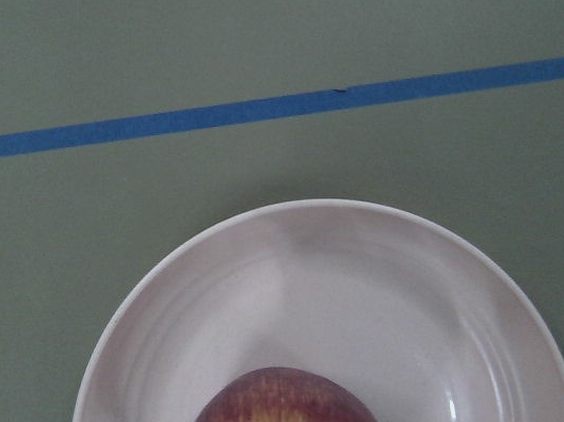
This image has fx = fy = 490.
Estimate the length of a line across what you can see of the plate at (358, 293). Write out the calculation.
True span ≈ 17.5 cm
Edges: (103, 331), (548, 331)
Span in the image = 548 - 103 = 445 px
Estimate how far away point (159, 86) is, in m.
0.224
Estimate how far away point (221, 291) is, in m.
0.212
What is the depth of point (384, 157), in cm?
22.2
